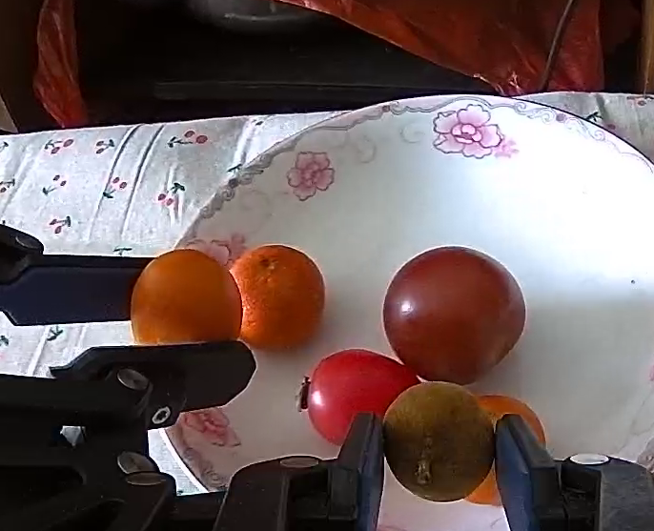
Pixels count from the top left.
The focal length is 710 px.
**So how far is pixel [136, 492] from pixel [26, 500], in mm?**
29 mm

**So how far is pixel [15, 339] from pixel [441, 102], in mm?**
198 mm

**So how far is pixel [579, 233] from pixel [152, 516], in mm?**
190 mm

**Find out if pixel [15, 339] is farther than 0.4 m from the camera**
No

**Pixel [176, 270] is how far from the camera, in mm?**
182 mm

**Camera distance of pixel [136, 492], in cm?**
9.0 cm

